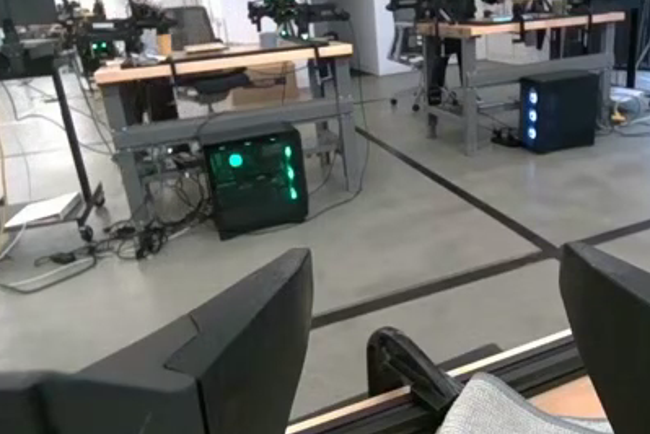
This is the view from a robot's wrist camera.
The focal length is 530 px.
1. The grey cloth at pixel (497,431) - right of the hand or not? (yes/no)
Yes
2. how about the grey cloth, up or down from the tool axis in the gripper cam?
Down
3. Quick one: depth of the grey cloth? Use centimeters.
28.3 cm
